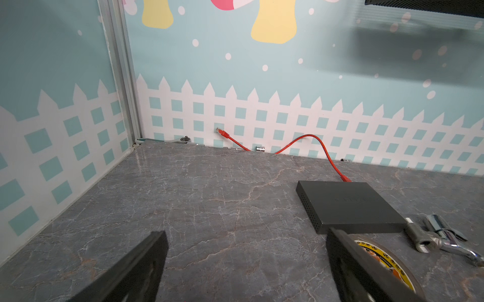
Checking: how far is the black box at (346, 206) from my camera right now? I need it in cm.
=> 30.1 centimetres
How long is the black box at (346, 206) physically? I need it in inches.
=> 6.4 inches
